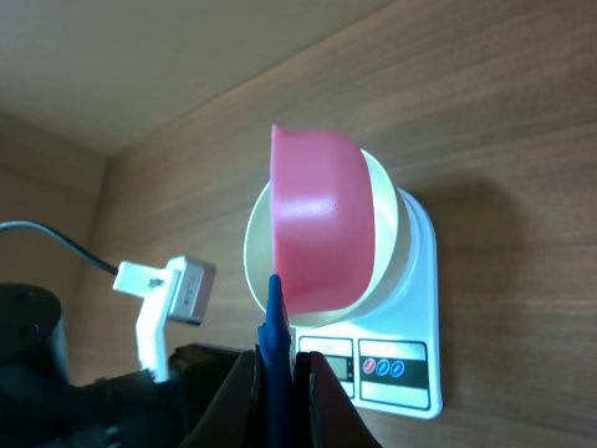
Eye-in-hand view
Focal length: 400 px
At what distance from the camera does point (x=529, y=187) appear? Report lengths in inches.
Its depth is about 13.7 in.
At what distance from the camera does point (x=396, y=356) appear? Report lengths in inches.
Its depth is about 14.2 in.
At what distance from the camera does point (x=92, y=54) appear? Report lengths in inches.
Its depth is about 25.4 in.
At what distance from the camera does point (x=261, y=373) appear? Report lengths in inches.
Its depth is about 3.3 in.
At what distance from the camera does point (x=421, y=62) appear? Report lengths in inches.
Its depth is about 18.0 in.
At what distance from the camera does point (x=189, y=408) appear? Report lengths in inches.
Its depth is about 8.9 in.
